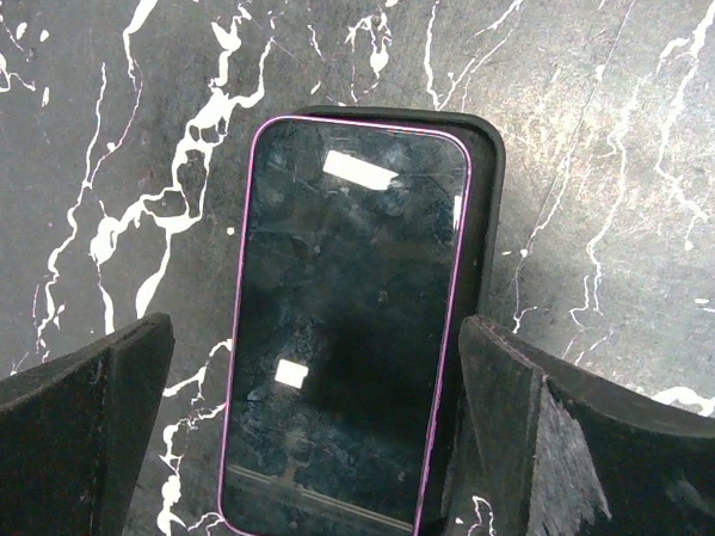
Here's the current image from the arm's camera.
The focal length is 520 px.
- depth at the surface at x=26, y=112 (cm): 21
- measured depth of the matte black phone case at pixel x=486, y=201 (cm): 17
- Euclidean distance the matte black phone case at pixel x=486, y=201 to the surface at x=99, y=185 (cm): 15
